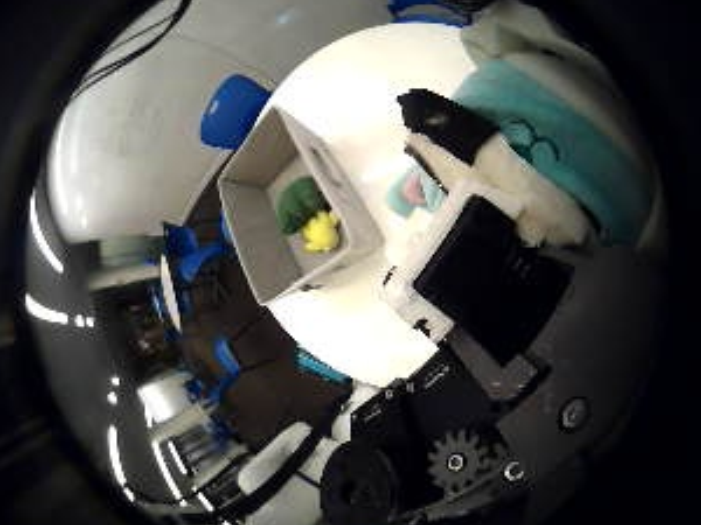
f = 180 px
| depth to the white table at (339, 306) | 16.5 inches |
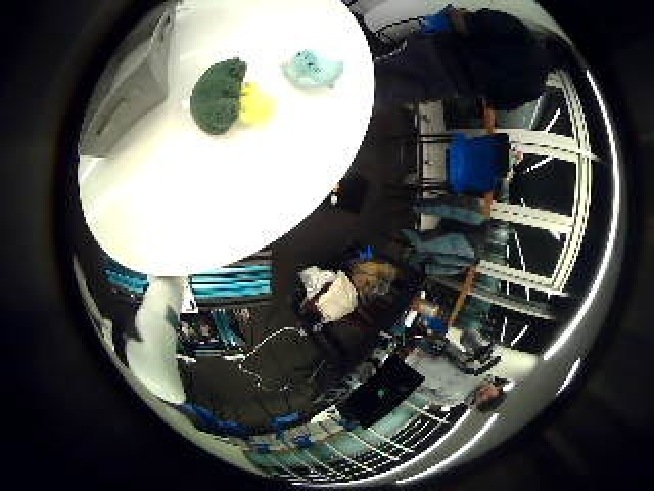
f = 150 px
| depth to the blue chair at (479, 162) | 35.9 inches |
